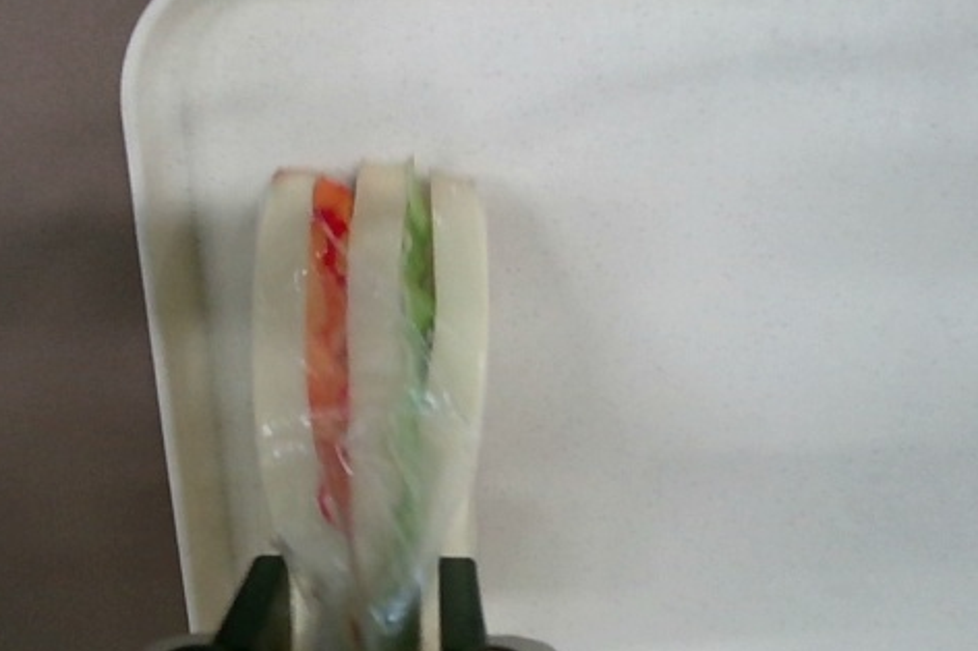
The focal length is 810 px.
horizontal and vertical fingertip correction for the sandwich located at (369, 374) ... Right: 0.2 cm, up: 4.8 cm.
